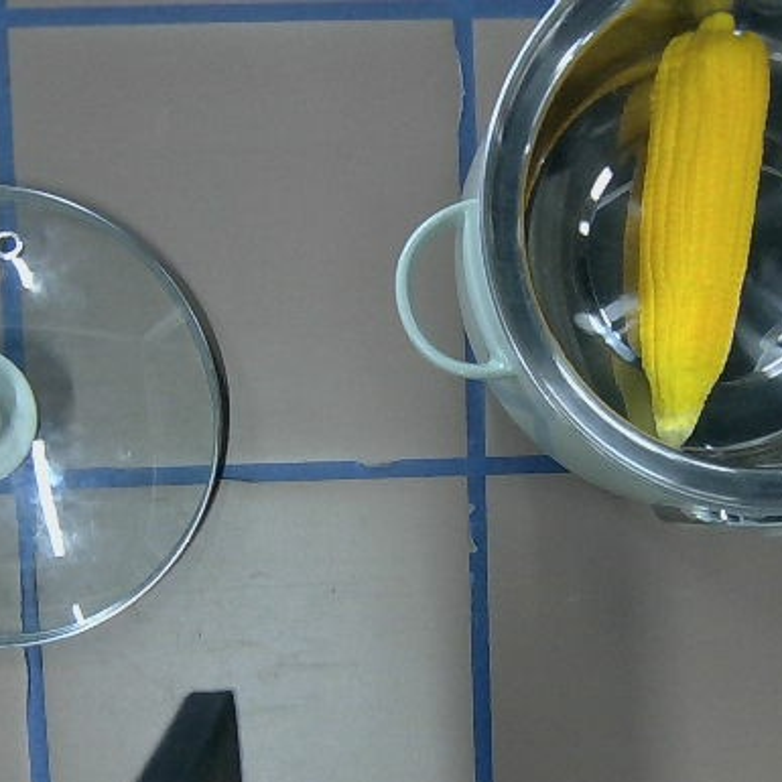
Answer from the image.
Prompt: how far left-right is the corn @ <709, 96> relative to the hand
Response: 0.09 meters to the right

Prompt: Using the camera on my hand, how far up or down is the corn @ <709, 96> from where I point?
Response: 0.15 meters up

